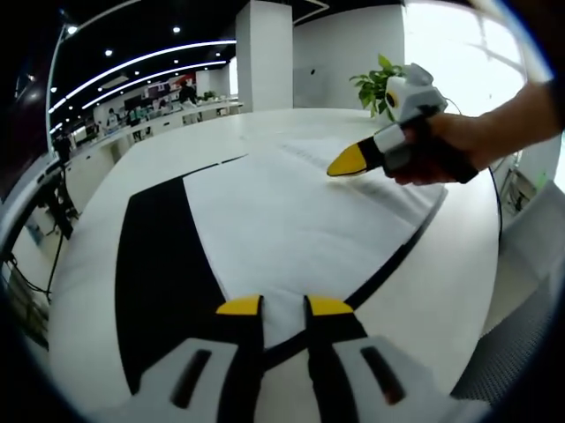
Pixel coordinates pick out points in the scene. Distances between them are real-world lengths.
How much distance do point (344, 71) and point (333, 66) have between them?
0.857 ft

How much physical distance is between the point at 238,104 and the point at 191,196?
246.3cm

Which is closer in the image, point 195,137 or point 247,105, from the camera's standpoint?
point 195,137

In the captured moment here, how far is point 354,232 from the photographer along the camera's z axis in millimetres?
169

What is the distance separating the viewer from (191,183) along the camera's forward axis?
268 mm

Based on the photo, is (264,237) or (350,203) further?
(350,203)

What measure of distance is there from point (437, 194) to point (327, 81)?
10.616 feet

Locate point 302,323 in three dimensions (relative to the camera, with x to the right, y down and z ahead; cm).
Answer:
(1.2, 7.5, 10.6)

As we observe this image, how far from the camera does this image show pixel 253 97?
237.7 cm

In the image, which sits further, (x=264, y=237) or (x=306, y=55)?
(x=306, y=55)

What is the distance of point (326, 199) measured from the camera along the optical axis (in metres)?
0.213

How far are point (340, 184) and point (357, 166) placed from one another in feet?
0.159

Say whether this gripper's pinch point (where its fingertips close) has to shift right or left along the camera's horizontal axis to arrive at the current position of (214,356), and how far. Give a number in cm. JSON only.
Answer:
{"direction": "left", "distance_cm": 2.8}

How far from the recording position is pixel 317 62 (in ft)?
8.190

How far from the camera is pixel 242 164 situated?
1.009 ft

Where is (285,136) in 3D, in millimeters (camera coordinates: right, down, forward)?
(3, -202, 471)

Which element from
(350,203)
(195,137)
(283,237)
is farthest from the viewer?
(195,137)

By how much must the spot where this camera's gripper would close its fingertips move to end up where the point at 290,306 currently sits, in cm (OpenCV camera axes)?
(0.0, 0.8, 0.2)

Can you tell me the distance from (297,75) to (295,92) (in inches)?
15.44

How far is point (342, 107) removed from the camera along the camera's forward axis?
259.1cm

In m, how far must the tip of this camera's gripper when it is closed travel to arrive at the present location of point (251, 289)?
0.031

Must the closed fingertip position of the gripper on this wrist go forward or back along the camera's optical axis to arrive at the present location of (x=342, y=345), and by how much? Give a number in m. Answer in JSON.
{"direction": "back", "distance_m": 0.062}

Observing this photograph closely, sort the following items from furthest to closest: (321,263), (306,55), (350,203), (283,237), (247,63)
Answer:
(306,55) > (247,63) > (350,203) > (283,237) > (321,263)

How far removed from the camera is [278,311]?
0.114m

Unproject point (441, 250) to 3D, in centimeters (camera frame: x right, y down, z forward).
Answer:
(17.4, 4.4, 14.7)

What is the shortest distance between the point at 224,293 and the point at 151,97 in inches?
209.06

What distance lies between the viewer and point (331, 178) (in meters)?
0.250
